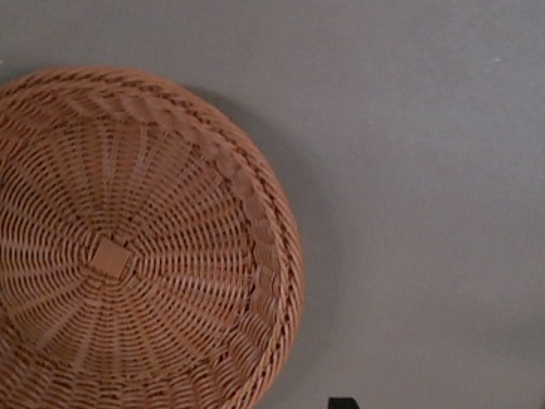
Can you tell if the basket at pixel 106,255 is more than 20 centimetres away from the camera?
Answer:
yes
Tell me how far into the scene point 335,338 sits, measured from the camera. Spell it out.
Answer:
forty-seven centimetres
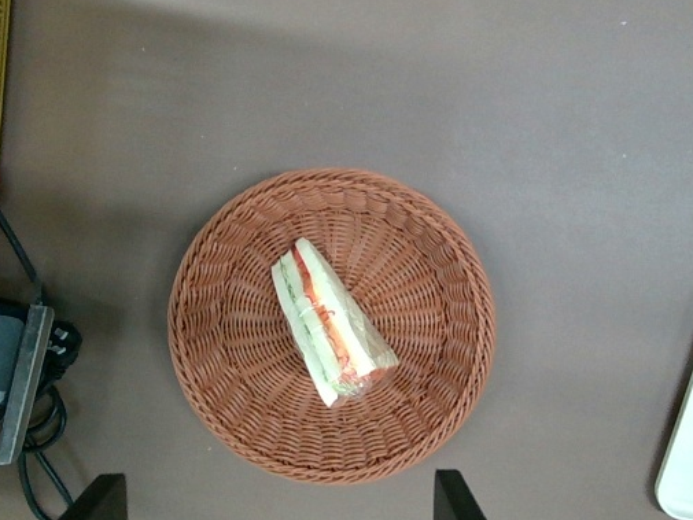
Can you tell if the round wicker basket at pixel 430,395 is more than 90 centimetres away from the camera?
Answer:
no
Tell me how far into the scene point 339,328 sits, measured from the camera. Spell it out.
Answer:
forty-three centimetres
